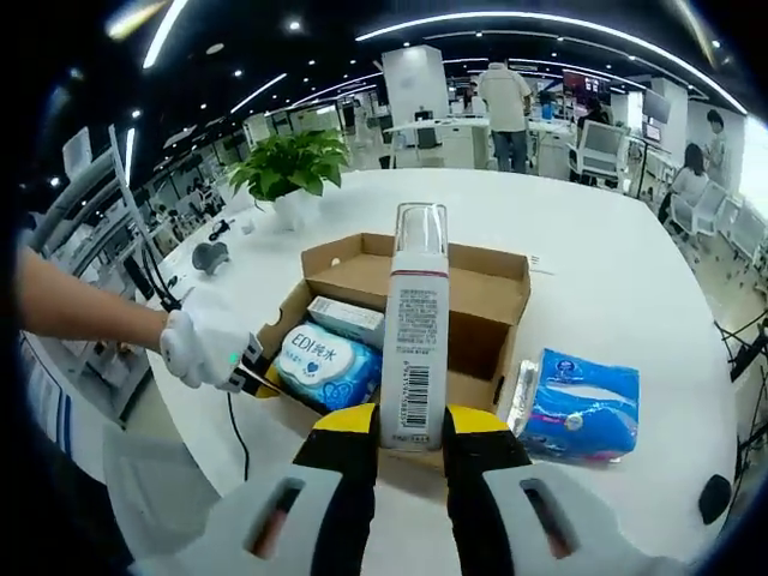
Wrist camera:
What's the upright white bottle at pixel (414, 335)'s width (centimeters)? 2.6
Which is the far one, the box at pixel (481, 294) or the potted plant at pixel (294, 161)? potted plant
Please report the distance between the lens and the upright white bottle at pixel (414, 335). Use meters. 0.103
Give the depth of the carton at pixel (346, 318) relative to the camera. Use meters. 0.313
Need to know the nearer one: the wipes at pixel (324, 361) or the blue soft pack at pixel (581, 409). blue soft pack
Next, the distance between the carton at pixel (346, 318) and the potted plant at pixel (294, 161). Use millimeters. 528
